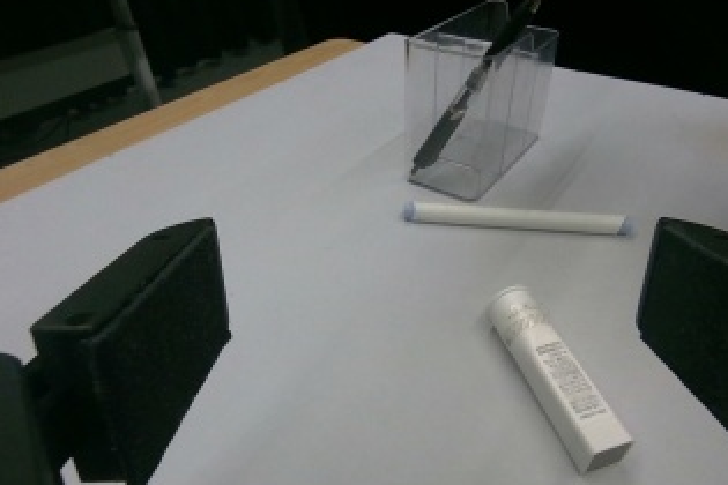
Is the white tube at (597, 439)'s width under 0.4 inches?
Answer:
No.
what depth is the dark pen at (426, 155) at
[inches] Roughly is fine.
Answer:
14 inches.
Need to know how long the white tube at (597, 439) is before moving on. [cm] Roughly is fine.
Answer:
9 centimetres.
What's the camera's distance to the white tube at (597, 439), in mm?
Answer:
195 millimetres.
